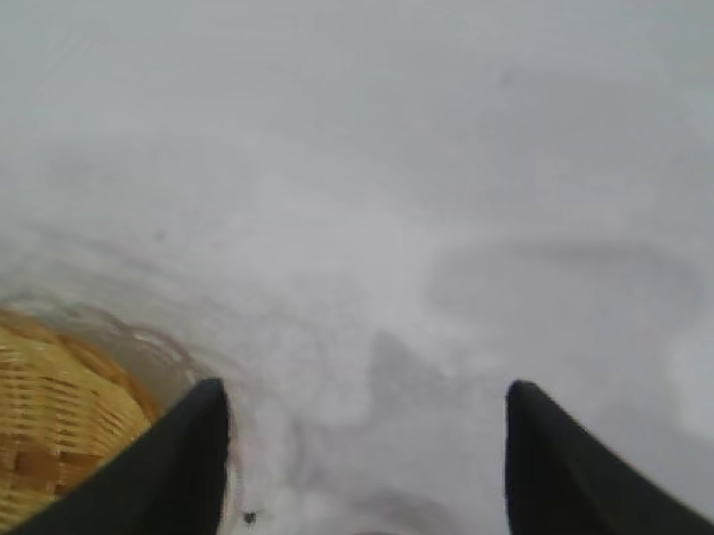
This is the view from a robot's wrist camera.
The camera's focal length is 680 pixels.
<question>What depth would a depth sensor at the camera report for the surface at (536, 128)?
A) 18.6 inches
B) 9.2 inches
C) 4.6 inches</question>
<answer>B) 9.2 inches</answer>
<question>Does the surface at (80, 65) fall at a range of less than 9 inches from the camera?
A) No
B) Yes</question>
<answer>A) No</answer>
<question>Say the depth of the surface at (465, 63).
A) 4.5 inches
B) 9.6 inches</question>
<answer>B) 9.6 inches</answer>
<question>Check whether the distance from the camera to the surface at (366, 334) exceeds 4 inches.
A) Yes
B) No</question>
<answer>A) Yes</answer>
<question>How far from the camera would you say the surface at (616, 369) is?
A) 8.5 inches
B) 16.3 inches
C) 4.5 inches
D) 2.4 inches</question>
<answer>A) 8.5 inches</answer>
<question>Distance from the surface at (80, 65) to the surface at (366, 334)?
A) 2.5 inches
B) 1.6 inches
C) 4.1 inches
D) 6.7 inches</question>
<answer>D) 6.7 inches</answer>
